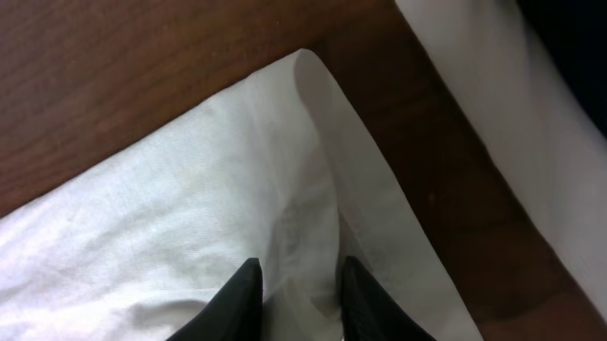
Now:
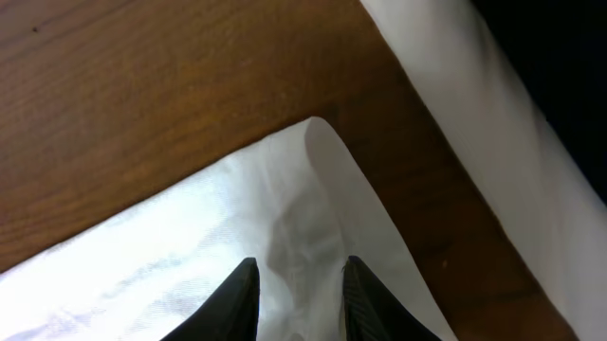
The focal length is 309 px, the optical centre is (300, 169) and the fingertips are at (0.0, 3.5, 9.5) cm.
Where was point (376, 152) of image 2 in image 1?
[365, 84]
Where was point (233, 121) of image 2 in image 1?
[213, 60]
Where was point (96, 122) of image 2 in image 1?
[65, 70]
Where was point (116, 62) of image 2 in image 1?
[83, 2]
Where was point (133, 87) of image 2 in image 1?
[103, 30]
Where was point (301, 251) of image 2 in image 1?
[291, 196]
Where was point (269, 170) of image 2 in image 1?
[257, 109]
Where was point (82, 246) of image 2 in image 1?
[61, 200]
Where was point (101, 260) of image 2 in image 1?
[82, 212]
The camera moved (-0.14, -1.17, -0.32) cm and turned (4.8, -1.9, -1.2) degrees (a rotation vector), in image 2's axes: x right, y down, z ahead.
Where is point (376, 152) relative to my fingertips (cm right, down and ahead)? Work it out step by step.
Same point in image 1: (365, 84)
Lens distortion: small
Without the rotation = (365, 84) rotated by (-4.8, 1.9, 1.2) degrees = (376, 112)
Parallax in y = 112 - 152 = -40 px
Pixels from centre = 112 - 169 = -57 px
Depth = (focal length * move down - pixels from centre * move ahead) / parallax = (309 * (-1.17) - (-57) * (-0.32)) / (-40) = (-361.53 - 18.24) / (-40) = -379.77 / (-40) = 9.5 cm
Right of the camera = (x - centre x) * depth / focal length = (376 - 300) * 9.5 / 309 = 2.3 cm
Down from the camera = (y - centre y) * depth / focal length = (152 - 169) * 9.5 / 309 = -0.5 cm
From the fingertips = (right, down, depth) - fingertips = (2.3, -0.5, 9.5) - (0.0, 3.5, 9.5) = (2.3, -4.0, 0.0) cm
Would closing now pinch that exact spot? no
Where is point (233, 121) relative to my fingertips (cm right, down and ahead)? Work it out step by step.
Same point in image 1: (213, 60)
Lens distortion: small
Without the rotation = (213, 60) rotated by (-4.8, 1.9, 1.2) degrees = (228, 88)
Parallax in y = 88 - 121 = -33 px
Pixels from centre = 88 - 169 = -81 px
Depth = (focal length * move down - pixels from centre * move ahead) / parallax = (309 * (-1.17) - (-81) * (-0.32)) / (-33) = (-361.53 - 25.92) / (-33) = -387.45 / (-33) = 11.7 cm
Right of the camera = (x - centre x) * depth / focal length = (233 - 300) * 11.7 / 309 = -2.5 cm
Down from the camera = (y - centre y) * depth / focal length = (121 - 169) * 11.7 / 309 = -1.8 cm
From the fingertips = (right, down, depth) - fingertips = (-2.5, -1.8, 11.7) - (0.0, 3.5, 9.5) = (-2.5, -5.3, 2.2) cm
Would closing now pinch that exact spot? no
